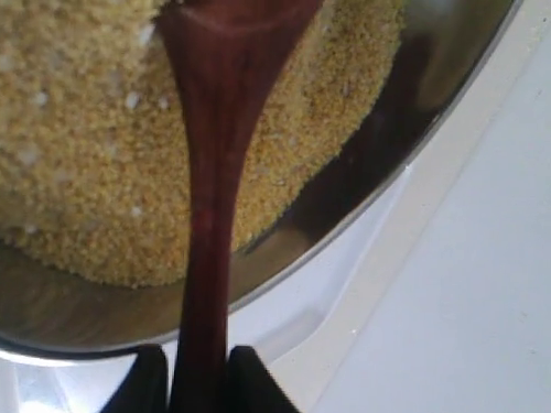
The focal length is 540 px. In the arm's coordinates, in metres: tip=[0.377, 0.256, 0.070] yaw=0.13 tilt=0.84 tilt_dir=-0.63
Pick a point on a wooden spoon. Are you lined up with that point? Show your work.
Wooden spoon: pixel (229, 49)
Spot straight below the gripper: (159, 340)
Offset right in the picture ≈ 0.032 m
Offset up in the picture ≈ 0.054 m
Picture right, in the arm's axes = (cos(yaw), sin(yaw)) = (cos(0.13), sin(0.13)) = (0.992, 0.130)
Picture up, in the arm's axes = (-sin(yaw), cos(yaw)) = (-0.130, 0.992)
Move = offset right × picture right + offset up × picture up = 0.032 × (0.992, 0.130) + 0.054 × (-0.130, 0.992) = (0.025, 0.058) m
New position = tip + move = (0.377, 0.256) + (0.025, 0.058) = (0.402, 0.314) m
Distance to move = √(0.025² + 0.058²) = 0.063 m
Lined up (within 0.02 m)? 0.063 ≥ 0.02, so no
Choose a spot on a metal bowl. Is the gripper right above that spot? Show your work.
Metal bowl: pixel (9, 303)
Spot straight below the gripper: (159, 340)
Offset right in the picture ≈ -0.026 m
Offset up in the picture ≈ 0.034 m
Picture right, in the arm's axes = (cos(yaw), sin(yaw)) = (cos(0.13), sin(0.13)) = (0.992, 0.130)
Picture up, in the arm's axes = (-sin(yaw), cos(yaw)) = (-0.130, 0.992)
Move = offset right × picture right + offset up × picture up = -0.026 × (0.992, 0.130) + 0.034 × (-0.130, 0.992) = (-0.030, 0.030) m
New position = tip + move = (0.377, 0.256) + (-0.030, 0.030) = (0.347, 0.286) m
Distance to move = √((-0.030)² + 0.030²) = 0.042 m
Lined up (within 0.02 m)? 0.042 ≥ 0.02, so no
